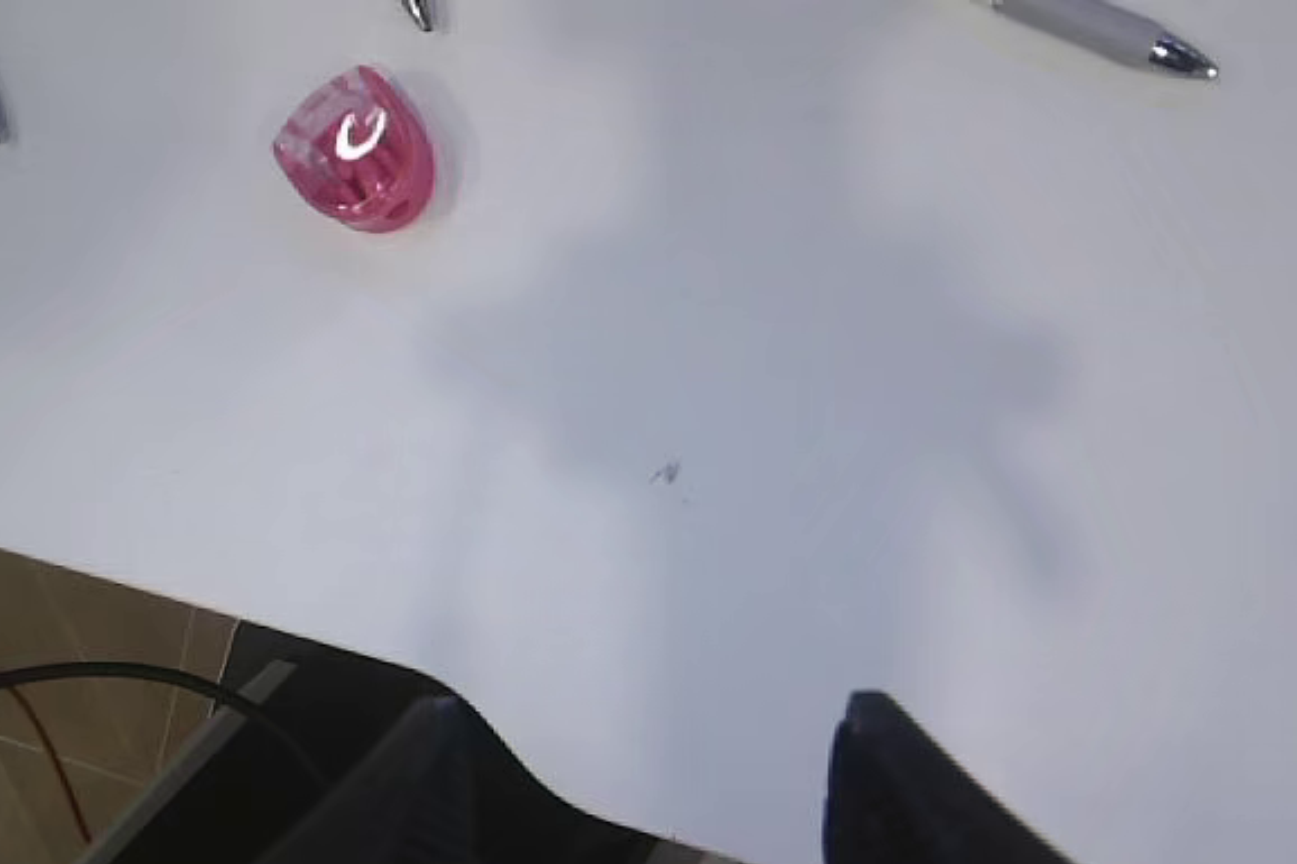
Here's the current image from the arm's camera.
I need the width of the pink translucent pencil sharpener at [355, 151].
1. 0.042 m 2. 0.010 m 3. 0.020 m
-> 1
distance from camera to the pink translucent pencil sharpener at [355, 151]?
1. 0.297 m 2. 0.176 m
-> 1
